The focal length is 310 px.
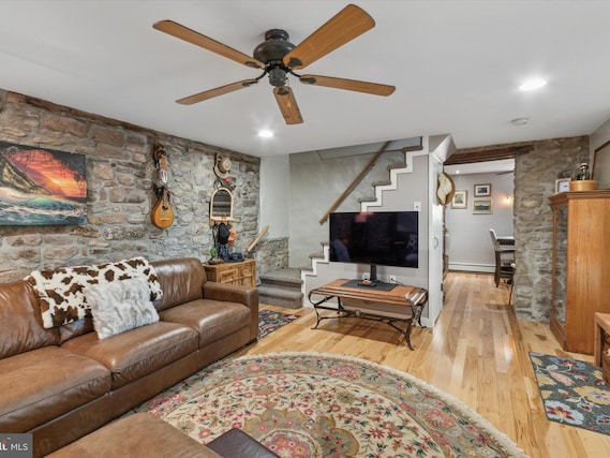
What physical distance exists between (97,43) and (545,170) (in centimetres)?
492

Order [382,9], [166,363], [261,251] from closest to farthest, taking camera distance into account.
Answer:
[382,9] < [166,363] < [261,251]

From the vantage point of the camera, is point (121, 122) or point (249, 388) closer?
point (249, 388)

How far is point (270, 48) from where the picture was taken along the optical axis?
1.64 m

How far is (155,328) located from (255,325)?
107 centimetres

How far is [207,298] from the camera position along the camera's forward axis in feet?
11.3

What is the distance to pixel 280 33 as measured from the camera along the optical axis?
1.66 m

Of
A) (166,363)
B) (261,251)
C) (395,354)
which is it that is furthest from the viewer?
(261,251)

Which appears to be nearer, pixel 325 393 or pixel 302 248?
pixel 325 393

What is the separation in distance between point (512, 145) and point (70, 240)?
17.3ft

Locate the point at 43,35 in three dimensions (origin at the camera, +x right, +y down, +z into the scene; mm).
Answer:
(-1460, -1076, 1708)

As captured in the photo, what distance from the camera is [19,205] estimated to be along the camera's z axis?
2452 millimetres

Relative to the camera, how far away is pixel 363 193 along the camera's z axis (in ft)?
14.9

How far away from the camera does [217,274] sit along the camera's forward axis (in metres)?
3.83

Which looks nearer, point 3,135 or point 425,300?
point 3,135

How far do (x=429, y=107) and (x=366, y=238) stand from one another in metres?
1.63

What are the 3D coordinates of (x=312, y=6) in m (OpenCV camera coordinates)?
(0.04, -1.06, 1.47)

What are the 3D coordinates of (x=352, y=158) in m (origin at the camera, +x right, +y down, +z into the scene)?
(0.71, -1.07, 4.69)

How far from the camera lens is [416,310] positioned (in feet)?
11.4

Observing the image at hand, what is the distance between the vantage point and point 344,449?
5.81ft

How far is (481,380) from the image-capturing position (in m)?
2.54

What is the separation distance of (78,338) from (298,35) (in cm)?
258

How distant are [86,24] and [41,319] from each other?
1956 millimetres
